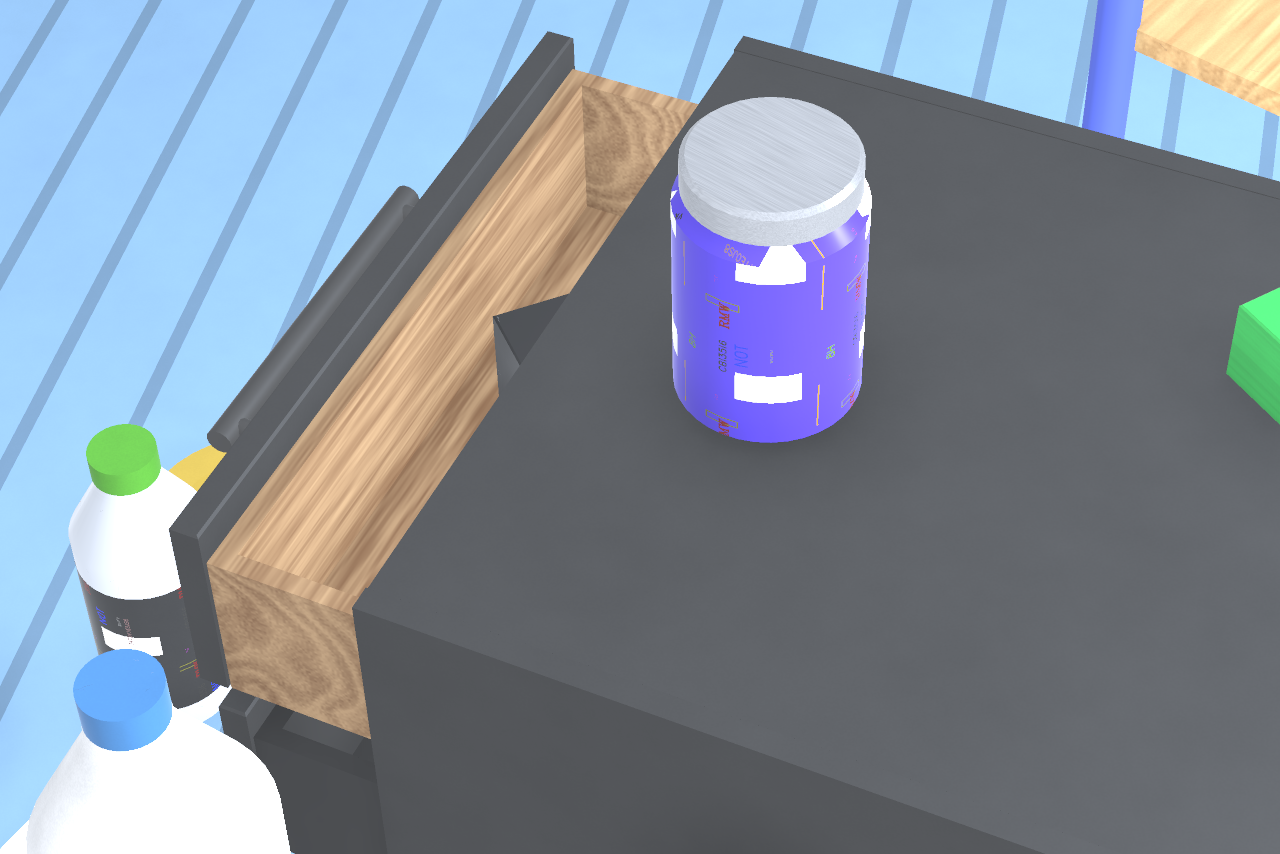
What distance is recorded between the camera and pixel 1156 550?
944mm

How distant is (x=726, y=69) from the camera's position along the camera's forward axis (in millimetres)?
1124

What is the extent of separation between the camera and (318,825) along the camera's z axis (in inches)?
42.47

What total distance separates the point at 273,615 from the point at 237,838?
0.287 feet

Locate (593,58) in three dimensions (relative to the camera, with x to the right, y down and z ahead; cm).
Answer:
(-2.7, -21.3, 161.1)

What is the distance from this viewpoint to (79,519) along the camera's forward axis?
1210 millimetres

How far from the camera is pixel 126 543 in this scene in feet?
3.93

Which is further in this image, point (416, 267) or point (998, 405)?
point (416, 267)

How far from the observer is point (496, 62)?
5.284 ft

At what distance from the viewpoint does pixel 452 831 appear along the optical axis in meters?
1.00

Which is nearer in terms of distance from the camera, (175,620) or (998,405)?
(998,405)

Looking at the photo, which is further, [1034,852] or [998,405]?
[998,405]

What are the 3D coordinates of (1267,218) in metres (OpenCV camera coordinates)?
(0.238, -0.079, 1.057)

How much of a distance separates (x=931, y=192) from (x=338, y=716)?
0.988 ft

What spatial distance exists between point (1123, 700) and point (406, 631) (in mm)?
237

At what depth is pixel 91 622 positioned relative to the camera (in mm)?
1248

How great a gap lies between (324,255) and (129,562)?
0.34m
